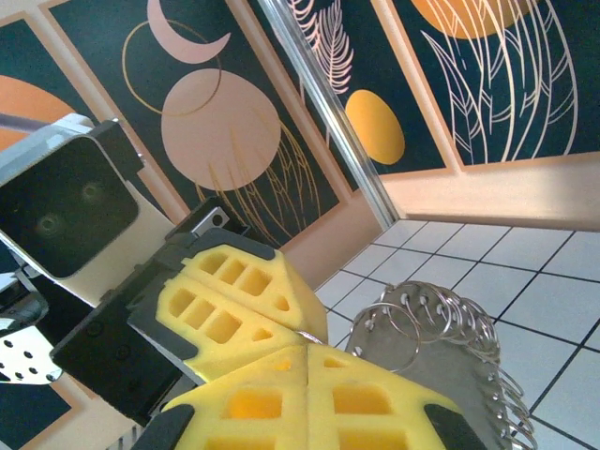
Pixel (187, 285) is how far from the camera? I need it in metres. 0.138
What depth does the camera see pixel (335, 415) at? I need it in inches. 2.4
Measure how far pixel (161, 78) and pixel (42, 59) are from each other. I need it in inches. 7.7
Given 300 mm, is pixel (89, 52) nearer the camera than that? No
